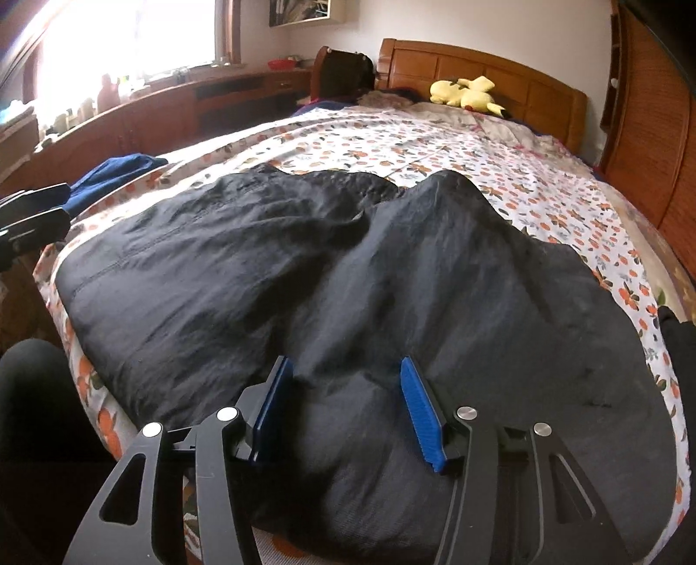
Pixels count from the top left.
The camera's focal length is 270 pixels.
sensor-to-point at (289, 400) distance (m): 0.107
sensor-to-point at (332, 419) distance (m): 0.100
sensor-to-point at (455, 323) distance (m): 0.134
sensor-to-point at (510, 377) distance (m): 0.109
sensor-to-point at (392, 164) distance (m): 0.453
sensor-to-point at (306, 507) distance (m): 0.075
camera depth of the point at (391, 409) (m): 0.103
